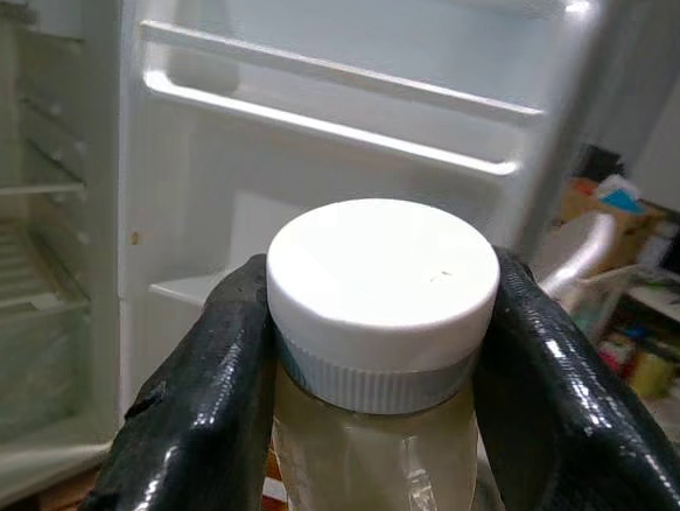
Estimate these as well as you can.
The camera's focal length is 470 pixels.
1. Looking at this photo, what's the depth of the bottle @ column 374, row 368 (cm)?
6.5
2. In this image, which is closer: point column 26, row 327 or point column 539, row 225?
point column 539, row 225
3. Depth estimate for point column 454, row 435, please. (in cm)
8.0
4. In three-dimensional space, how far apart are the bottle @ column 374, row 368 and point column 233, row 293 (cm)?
2.7
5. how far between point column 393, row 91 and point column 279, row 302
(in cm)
33.1
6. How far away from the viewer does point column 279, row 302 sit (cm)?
6.9
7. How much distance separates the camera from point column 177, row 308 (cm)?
49.5
